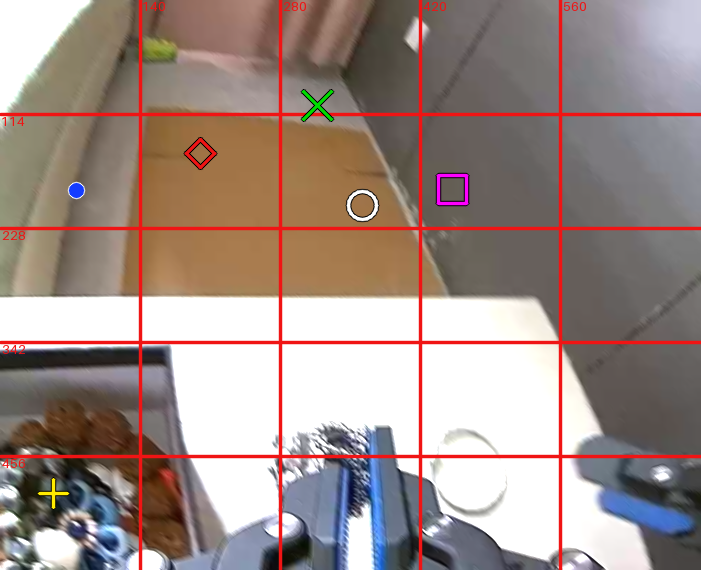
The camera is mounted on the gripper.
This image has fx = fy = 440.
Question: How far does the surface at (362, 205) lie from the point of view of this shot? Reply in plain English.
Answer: I'd say 1108 mm.

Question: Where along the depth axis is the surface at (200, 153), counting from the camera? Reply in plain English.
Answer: Approximately 1031 mm.

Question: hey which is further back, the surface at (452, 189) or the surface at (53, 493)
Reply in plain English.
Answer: Farther: the surface at (452, 189)

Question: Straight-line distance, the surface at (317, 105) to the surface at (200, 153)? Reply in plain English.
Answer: Roughly 520 mm.

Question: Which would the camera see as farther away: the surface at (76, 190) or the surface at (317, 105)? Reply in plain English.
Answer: The surface at (317, 105) is farther.

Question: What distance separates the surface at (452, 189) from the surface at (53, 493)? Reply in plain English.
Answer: Roughly 1005 mm.

